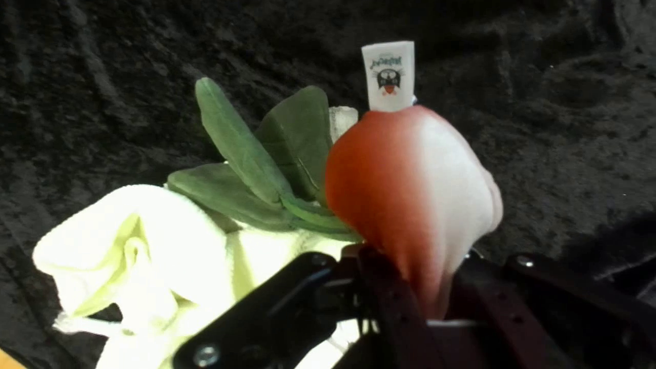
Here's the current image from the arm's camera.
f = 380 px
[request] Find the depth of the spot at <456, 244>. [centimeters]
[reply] The camera is 12 cm from the spot at <456, 244>.
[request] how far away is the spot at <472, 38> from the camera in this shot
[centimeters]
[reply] Around 27 cm.
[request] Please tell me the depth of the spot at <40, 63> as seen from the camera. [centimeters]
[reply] Somewhere near 29 cm.
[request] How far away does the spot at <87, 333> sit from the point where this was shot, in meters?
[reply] About 0.33 m from the camera.
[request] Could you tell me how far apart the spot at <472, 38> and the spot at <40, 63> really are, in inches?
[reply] About 13 in.
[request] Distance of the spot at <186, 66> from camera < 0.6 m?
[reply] Yes
